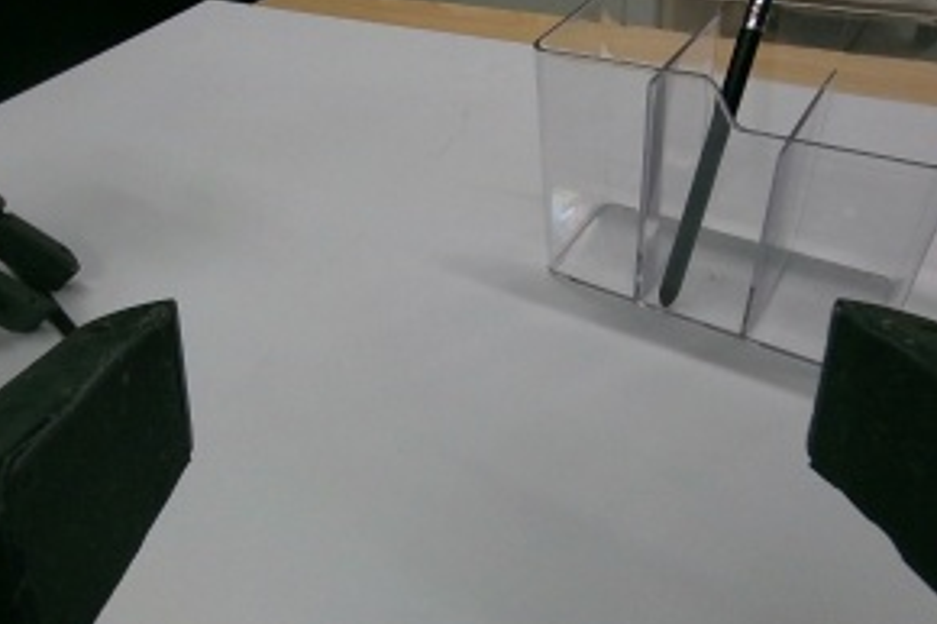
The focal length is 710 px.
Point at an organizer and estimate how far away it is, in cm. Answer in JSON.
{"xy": [851, 127], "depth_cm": 24.2}
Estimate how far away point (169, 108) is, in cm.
48.6
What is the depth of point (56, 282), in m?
0.332
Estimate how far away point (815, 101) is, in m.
0.223
